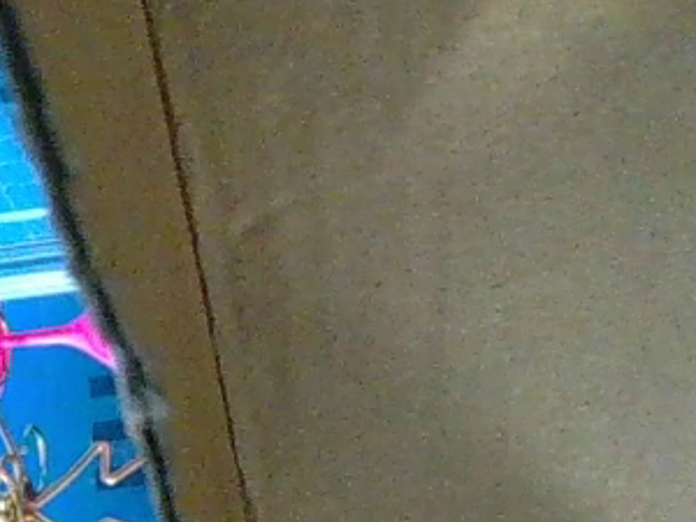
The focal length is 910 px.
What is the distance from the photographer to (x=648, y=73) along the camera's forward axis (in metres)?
0.160

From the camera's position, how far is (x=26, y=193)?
0.754m

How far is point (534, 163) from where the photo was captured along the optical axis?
16.4 centimetres

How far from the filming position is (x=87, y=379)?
2.741ft
